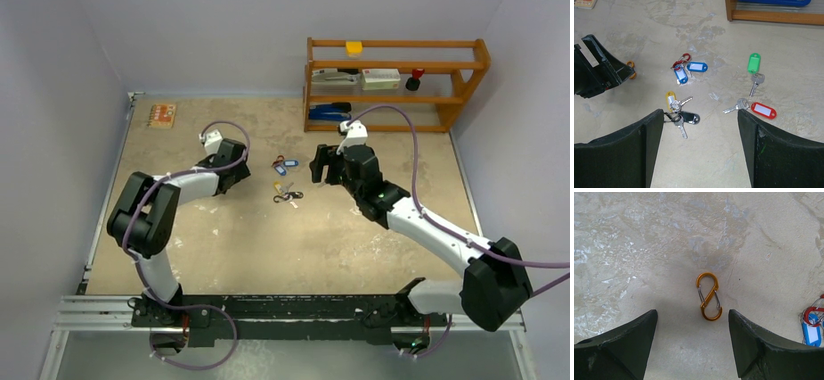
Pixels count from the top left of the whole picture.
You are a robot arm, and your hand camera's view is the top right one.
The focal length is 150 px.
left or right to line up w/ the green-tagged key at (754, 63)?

Right

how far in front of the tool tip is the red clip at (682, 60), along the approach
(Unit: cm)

21.7 centimetres

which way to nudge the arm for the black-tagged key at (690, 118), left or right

Left

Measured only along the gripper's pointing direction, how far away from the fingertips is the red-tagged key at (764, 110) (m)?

0.082 metres

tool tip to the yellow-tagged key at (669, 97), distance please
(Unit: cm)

21.4 centimetres

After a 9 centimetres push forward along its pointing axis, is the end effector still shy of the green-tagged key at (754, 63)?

Yes

